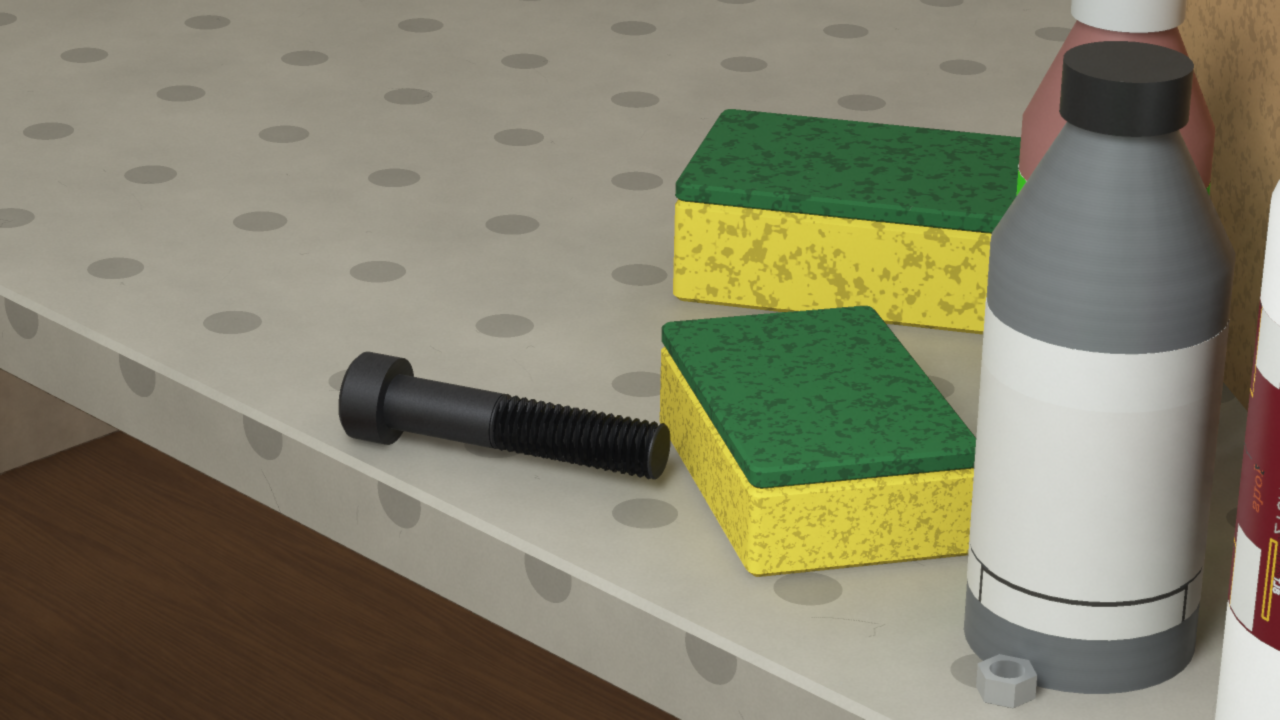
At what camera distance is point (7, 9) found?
4.028ft

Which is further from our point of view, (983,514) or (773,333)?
(773,333)

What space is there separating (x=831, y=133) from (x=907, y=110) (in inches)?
5.70

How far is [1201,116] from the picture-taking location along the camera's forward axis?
0.826 m

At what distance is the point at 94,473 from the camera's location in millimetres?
2965

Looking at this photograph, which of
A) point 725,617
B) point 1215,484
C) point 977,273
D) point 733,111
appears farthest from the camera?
point 733,111

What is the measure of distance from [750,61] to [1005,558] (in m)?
0.463

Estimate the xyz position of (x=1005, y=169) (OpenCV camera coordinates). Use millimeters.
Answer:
(114, -59, 973)

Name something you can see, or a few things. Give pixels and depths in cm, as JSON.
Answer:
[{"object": "bolt", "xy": [493, 420], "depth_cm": 85.6}, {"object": "nut", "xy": [1006, 681], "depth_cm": 74.9}]

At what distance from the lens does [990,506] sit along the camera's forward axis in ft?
2.478

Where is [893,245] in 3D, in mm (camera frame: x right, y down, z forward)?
(77, -35, 948)

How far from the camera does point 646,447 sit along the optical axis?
84.2 cm

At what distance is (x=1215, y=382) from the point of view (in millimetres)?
739

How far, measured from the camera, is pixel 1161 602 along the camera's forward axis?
2.468ft

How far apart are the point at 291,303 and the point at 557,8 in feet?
1.015

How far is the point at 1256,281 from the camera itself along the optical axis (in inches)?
35.21

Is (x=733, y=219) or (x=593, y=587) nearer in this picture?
(x=593, y=587)

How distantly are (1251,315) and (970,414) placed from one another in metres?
0.086
